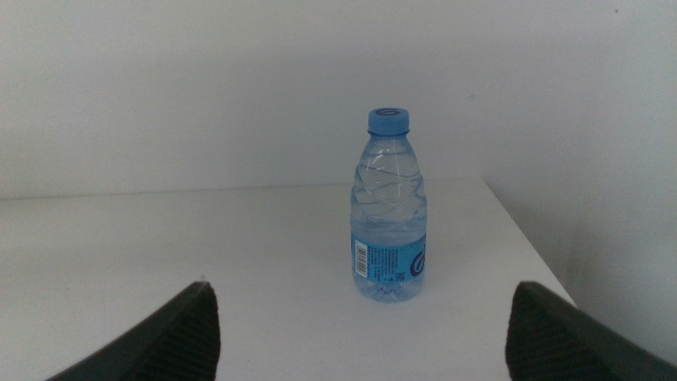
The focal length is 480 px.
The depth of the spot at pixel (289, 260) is 0.495 m.
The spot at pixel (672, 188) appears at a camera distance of 0.471 m.
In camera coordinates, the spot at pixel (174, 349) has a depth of 0.091 m.
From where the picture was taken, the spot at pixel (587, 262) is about 0.653 m away.
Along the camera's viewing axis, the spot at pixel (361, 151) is 0.641 m out.
